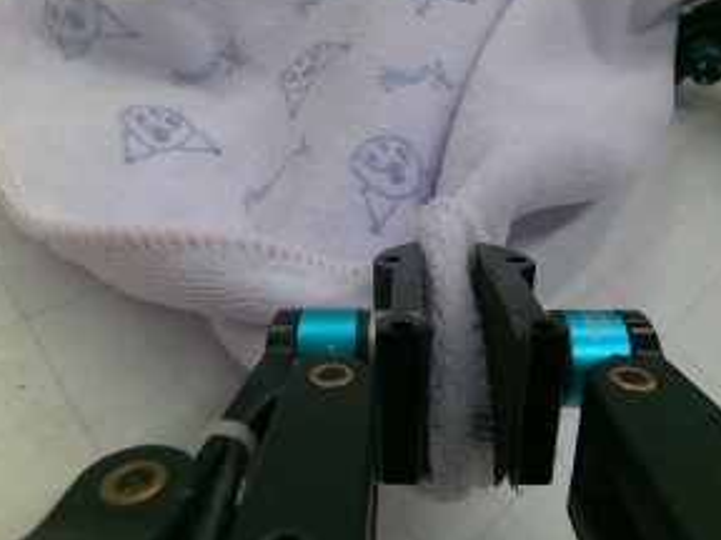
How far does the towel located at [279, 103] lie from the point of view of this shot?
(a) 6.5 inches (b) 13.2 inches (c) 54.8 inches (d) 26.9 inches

(a) 6.5 inches

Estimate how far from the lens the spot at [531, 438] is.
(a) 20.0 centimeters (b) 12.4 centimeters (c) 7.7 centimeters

(c) 7.7 centimeters

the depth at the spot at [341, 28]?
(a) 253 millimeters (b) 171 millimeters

(b) 171 millimeters

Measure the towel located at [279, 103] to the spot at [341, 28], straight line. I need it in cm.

3.2 centimeters

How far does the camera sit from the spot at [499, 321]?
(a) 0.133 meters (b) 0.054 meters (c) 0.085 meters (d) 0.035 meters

(c) 0.085 meters

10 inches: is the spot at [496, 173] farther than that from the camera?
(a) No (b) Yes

(a) No

